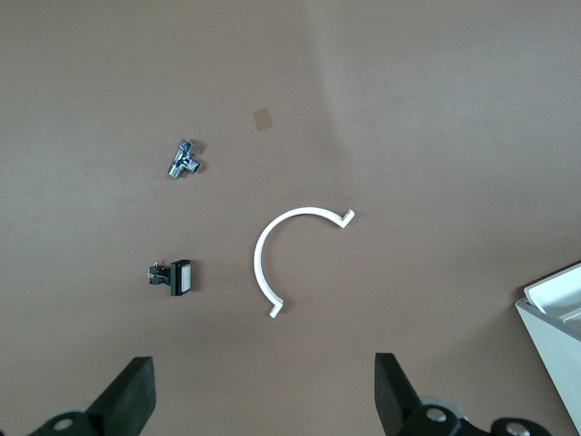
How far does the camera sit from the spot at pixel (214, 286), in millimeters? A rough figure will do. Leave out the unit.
574

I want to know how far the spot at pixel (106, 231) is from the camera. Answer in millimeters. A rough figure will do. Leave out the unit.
575

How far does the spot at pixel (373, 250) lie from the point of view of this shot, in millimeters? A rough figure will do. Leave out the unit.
557

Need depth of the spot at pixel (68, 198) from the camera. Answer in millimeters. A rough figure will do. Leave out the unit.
574

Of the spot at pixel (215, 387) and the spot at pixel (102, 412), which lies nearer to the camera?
spot at pixel (102, 412)

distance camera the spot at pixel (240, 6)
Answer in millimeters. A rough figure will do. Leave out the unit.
536

